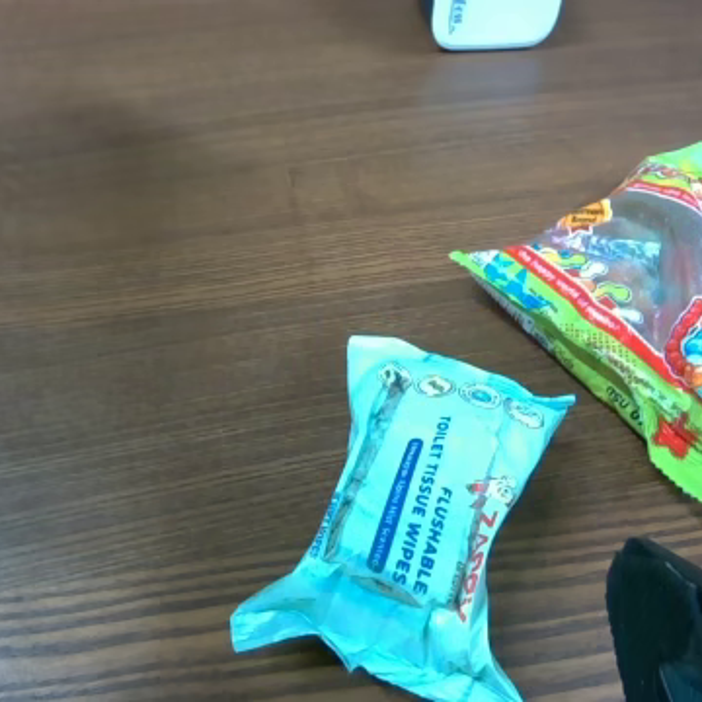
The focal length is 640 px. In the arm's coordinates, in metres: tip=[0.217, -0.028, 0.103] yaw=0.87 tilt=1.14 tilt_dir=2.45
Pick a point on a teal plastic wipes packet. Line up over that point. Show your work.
Teal plastic wipes packet: pixel (383, 593)
Where the gripper would land: below the picture
Gap right in the picture ≈ 0.025 m
Gap up in the picture ≈ 0.024 m
Picture right, in the arm's axes = (cos(yaw), sin(yaw)) = (cos(0.87), sin(0.87)) = (0.645, 0.764)
Picture up, in the arm's axes = (-sin(yaw), cos(yaw)) = (-0.764, 0.645)
Move = gap right × picture right + gap up × picture up = 0.025 × (0.645, 0.764) + 0.024 × (-0.764, 0.645) = (-0.002, 0.035) m
Target = tip + move = (0.217, -0.028) + (-0.002, 0.035) = (0.215, 0.007) m
Distance to move = √((-0.002)² + 0.035²) = 0.035 m
Lined up before moving (within 0.02 m)? 0.035 ≥ 0.02, so no
